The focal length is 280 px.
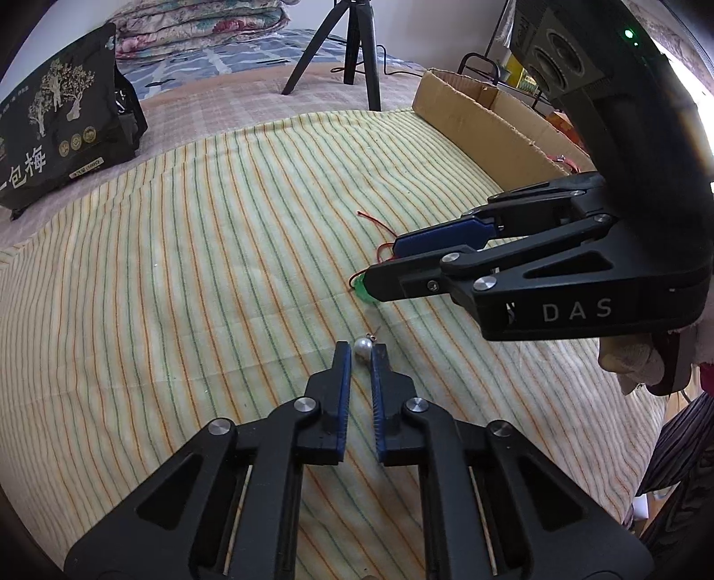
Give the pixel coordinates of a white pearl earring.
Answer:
[363,346]

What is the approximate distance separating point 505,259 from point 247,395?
0.114m

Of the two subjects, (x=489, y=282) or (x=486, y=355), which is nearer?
(x=489, y=282)

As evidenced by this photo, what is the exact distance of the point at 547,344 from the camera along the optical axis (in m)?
0.147

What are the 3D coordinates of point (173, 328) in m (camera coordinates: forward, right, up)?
(0.112, -0.091, -0.023)

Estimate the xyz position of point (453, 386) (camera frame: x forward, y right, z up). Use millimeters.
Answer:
(123, 47, -52)

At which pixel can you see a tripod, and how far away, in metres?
(352, 49), 0.283 metres

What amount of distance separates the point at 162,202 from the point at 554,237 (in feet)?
0.721

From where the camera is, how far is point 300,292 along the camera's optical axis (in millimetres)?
138

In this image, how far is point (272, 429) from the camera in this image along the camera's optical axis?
6.3 cm

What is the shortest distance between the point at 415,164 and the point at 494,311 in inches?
7.52

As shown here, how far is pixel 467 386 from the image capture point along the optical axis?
124 mm

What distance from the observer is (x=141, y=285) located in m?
0.118

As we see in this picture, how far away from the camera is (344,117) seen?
9.66 inches

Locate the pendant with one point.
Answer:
(365, 290)

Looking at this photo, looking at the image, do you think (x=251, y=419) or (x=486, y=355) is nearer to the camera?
(x=251, y=419)

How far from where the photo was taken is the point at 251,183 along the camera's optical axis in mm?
176

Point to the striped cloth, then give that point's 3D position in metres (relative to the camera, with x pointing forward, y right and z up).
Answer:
(201,268), at (0.133, -0.086, 0.007)

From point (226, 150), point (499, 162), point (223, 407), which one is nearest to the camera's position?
point (223, 407)

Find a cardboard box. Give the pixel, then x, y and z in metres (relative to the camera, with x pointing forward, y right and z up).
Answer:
(482, 120), at (0.211, 0.119, 0.154)

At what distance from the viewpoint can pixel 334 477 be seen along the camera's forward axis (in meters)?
0.093

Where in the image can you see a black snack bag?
[57,129]

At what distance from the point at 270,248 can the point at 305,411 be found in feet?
0.327
